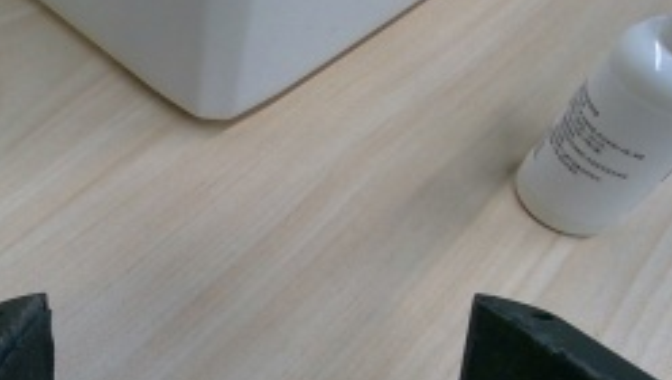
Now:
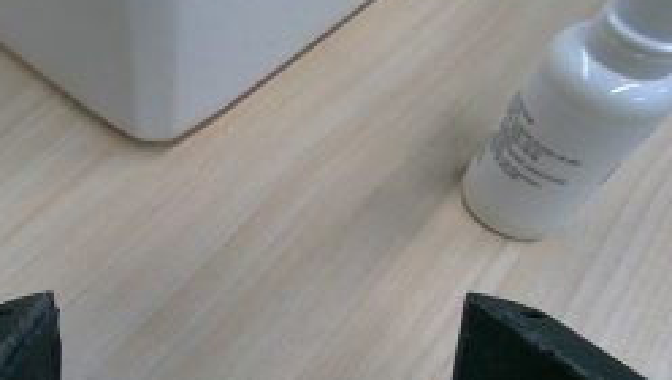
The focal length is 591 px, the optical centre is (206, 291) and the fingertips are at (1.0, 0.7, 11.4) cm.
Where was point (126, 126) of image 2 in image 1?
[185, 103]
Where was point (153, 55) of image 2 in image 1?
[224, 30]
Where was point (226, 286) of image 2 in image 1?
[281, 263]
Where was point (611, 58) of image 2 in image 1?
out of view
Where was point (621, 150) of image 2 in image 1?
out of view
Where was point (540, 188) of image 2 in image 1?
[600, 182]
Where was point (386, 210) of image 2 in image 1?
[439, 199]
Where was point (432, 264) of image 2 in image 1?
[483, 256]
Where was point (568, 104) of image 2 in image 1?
[637, 96]
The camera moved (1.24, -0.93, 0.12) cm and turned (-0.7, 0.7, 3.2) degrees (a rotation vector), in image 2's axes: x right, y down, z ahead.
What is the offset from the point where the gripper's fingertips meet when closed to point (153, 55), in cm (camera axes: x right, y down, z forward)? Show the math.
Match in image 1: (224, 30)
Lens distortion: small
With the camera's turn undone = (224, 30) rotated by (0.7, -0.7, -3.2) degrees = (202, 21)
Disparity in x = 202 - 153 = 49 px
Pixels from centre = 202 - 206 = -4 px
Depth = (focal length * move right - pixels from centre * move ahead) / disparity = (591 * 1.24 - (-4) * 0.12) / 49 = (732.84 - (-0.48)) / 49 = 733.32 / 49 = 15.0 cm
Right of the camera = (x - centre x) * depth / focal length = (153 - 206) * 15.0 / 591 = -1.3 cm
Down from the camera = (y - centre y) * depth / focal length = (55 - 291) * 15.0 / 591 = -6.0 cm
Offset = (right, down, depth) - fingertips = (-1.3, -6.0, 15.0) - (1.0, 0.7, 11.4) = (-2.3, -6.7, 3.6) cm
Between the fingers? no
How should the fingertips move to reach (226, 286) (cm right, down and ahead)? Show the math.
Match in image 1: (281, 263)
Lens distortion: small
With the camera's turn undone = (281, 263) rotated by (0.7, -0.7, -3.2) degrees = (272, 252)
Disparity in x = 272 - 226 = 46 px
Pixels from centre = 272 - 206 = 66 px
Depth = (focal length * move right - pixels from centre * move ahead) / disparity = (591 * 1.24 - 66 * 0.12) / 46 = (732.84 - 7.92) / 46 = 724.92 / 46 = 15.8 cm
Right of the camera = (x - centre x) * depth / focal length = (226 - 206) * 15.8 / 591 = 0.5 cm
Down from the camera = (y - centre y) * depth / focal length = (286 - 291) * 15.8 / 591 = -0.1 cm
Offset = (right, down, depth) - fingertips = (0.5, -0.1, 15.8) - (1.0, 0.7, 11.4) = (-0.5, -0.8, 4.4) cm
Between the fingers? no
